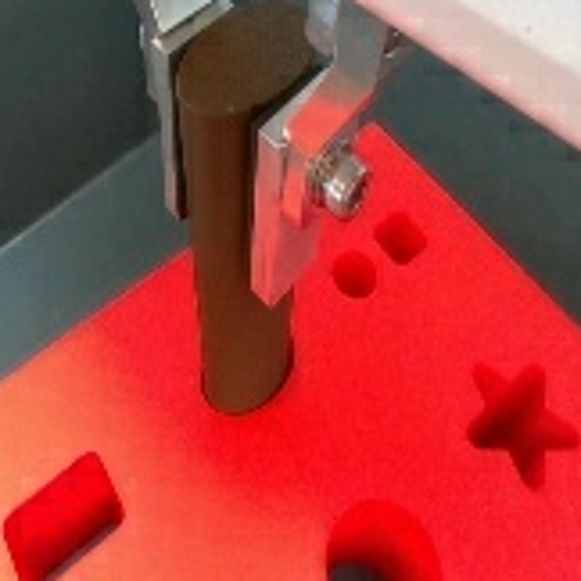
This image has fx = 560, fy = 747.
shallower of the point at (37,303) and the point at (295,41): The point at (295,41).
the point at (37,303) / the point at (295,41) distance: 19.6 cm.
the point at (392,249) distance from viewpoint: 25.3 cm.
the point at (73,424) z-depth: 18.5 cm.
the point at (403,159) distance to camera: 25.8 cm.
